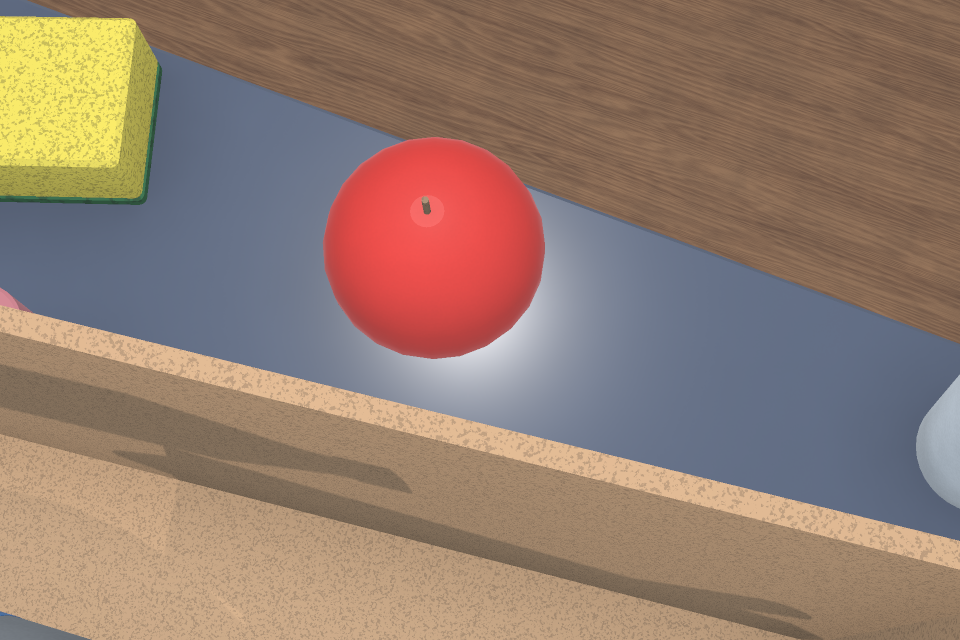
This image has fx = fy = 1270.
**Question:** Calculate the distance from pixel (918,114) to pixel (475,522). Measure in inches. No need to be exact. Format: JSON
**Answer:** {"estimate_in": 51}

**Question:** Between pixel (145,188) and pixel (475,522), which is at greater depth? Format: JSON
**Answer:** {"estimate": "pixel (145,188)"}

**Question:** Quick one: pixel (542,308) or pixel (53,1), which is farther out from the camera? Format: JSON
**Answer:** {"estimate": "pixel (53,1)"}

